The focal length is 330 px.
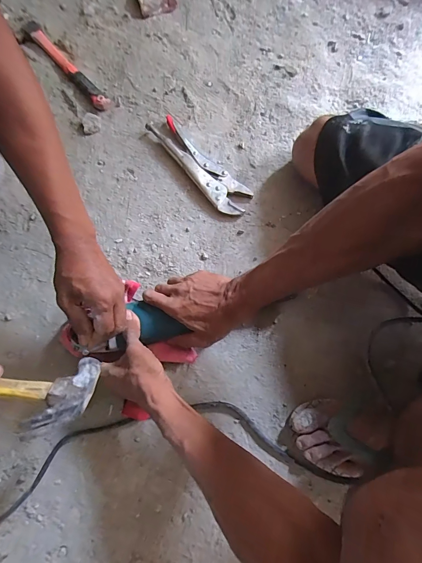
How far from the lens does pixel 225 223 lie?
1.788 ft

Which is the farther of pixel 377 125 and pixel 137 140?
pixel 137 140

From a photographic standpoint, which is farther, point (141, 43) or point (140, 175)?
point (141, 43)

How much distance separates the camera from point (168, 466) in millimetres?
453

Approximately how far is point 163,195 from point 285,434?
42.3 centimetres

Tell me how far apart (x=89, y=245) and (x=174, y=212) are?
21.1cm

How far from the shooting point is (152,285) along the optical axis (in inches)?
20.53

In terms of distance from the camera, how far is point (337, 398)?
46.2 cm

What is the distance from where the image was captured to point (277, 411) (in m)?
0.468

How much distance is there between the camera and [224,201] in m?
0.544

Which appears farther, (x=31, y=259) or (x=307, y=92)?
(x=307, y=92)

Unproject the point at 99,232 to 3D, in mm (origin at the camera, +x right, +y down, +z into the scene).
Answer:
(-188, -83, 548)

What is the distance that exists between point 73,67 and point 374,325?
27.83 inches

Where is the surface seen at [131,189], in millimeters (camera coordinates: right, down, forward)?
(-138, -160, 565)

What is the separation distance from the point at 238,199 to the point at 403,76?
0.418 m

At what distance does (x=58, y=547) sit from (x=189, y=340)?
1.066 feet

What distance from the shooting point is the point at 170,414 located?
14.58 inches

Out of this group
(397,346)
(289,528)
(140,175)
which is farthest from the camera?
(140,175)

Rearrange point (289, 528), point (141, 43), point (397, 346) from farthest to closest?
point (141, 43) > point (397, 346) > point (289, 528)

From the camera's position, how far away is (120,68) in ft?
2.063

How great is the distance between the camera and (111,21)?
66.0 cm

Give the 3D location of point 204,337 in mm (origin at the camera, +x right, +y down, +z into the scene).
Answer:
(-9, 74, 434)

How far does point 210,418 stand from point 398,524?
1.196 ft
